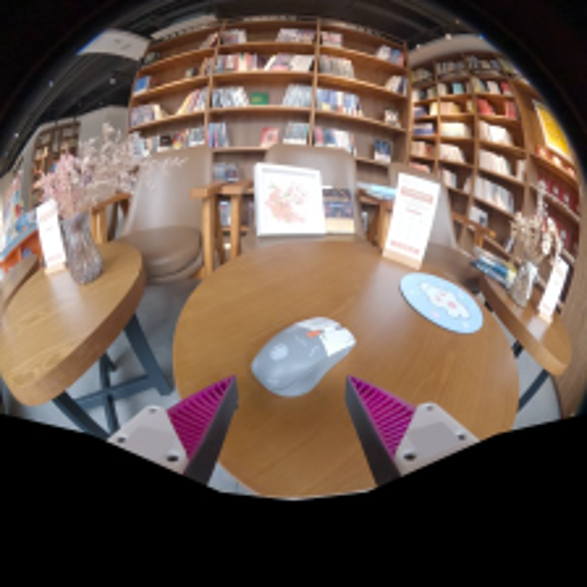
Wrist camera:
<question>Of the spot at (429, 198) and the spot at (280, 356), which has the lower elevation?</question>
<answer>the spot at (280, 356)</answer>
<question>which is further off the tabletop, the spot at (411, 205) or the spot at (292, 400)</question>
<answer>the spot at (411, 205)</answer>
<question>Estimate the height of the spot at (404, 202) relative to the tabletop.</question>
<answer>approximately 146 mm</answer>
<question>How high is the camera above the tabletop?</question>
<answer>approximately 207 mm</answer>
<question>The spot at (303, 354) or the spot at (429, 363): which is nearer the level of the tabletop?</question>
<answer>the spot at (429, 363)</answer>
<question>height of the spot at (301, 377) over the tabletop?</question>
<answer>approximately 21 mm</answer>
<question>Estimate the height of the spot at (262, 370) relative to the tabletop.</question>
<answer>approximately 17 mm</answer>
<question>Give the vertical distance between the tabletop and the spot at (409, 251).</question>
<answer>approximately 34 mm</answer>
